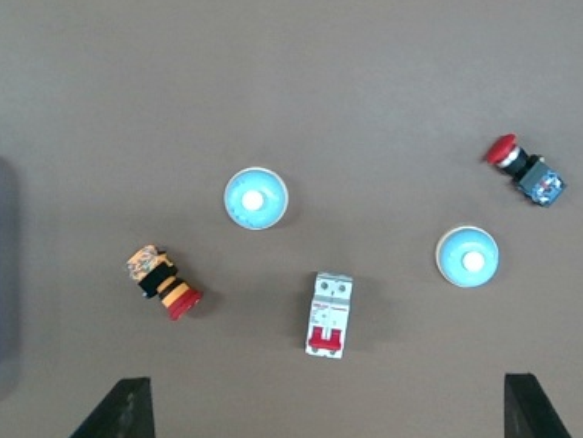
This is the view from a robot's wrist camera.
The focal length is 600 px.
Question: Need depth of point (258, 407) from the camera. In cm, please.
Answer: ~66.0 centimetres

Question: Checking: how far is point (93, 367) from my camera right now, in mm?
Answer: ~674 millimetres

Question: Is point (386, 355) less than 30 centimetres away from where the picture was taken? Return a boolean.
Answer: false

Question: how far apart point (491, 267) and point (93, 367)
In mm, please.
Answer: ~429 millimetres

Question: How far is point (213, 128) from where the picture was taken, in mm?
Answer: ~629 millimetres

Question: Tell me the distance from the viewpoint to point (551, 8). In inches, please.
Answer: ~22.6 inches

